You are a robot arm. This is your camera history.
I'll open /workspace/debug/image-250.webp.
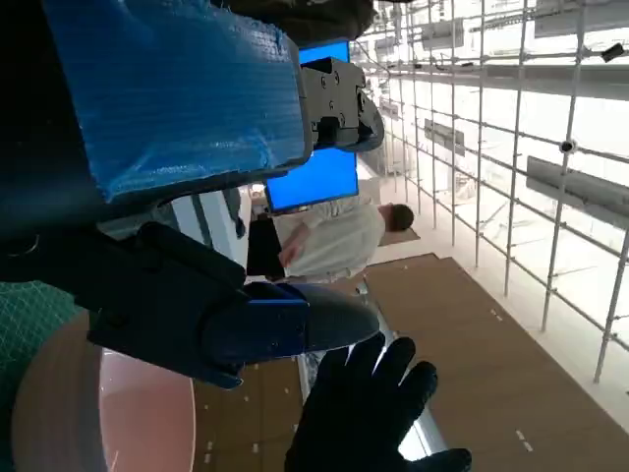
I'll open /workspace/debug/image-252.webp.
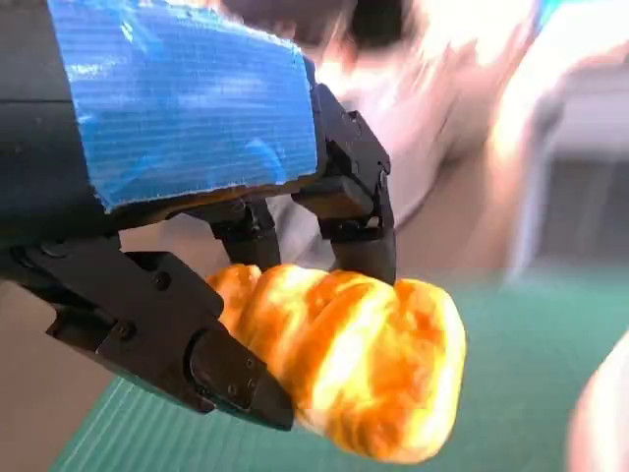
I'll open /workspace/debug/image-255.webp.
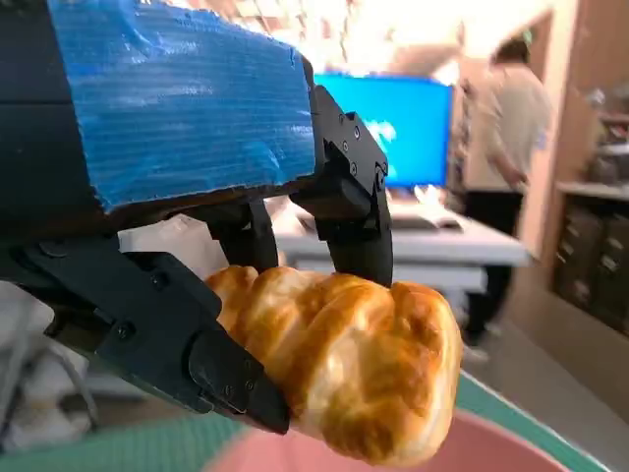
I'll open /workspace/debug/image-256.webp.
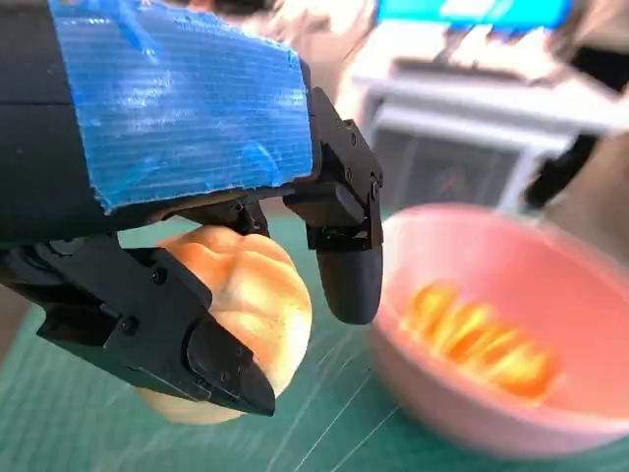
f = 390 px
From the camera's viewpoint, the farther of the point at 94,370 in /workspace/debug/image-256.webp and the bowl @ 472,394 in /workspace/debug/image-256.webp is the point at 94,370 in /workspace/debug/image-256.webp.
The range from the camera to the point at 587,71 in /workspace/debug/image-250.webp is 2.1 m.
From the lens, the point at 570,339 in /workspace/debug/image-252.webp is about 0.3 m away.
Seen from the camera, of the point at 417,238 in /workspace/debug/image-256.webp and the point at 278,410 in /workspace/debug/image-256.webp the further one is the point at 417,238 in /workspace/debug/image-256.webp.
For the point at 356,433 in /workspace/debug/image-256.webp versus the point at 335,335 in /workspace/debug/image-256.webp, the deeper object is the point at 335,335 in /workspace/debug/image-256.webp.
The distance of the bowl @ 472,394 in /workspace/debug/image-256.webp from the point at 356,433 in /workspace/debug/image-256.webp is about 0.1 m.
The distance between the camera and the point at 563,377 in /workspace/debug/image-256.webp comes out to 0.3 m.
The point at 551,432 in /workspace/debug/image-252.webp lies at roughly 0.2 m from the camera.
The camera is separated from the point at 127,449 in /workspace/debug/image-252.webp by 0.2 m.
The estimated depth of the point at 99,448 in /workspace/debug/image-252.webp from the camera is 0.2 m.
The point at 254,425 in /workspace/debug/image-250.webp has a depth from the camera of 2.2 m.
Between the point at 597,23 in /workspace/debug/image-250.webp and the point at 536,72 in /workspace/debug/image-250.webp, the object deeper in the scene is the point at 536,72 in /workspace/debug/image-250.webp.
